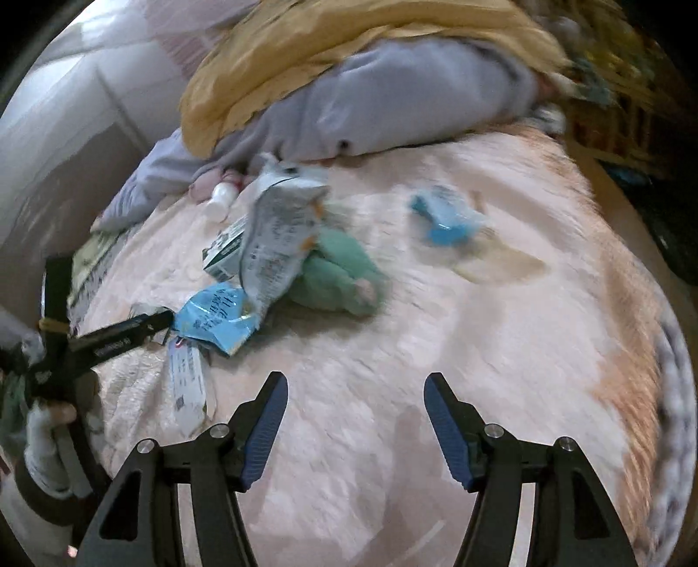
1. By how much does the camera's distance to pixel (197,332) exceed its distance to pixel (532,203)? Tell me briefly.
Pixel (197,332) is farther by 6.2 centimetres.
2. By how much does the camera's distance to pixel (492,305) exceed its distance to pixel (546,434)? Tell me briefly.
Pixel (492,305) is farther by 5.6 centimetres.
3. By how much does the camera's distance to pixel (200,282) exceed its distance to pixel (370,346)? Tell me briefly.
Pixel (200,282) is farther by 15.7 centimetres.
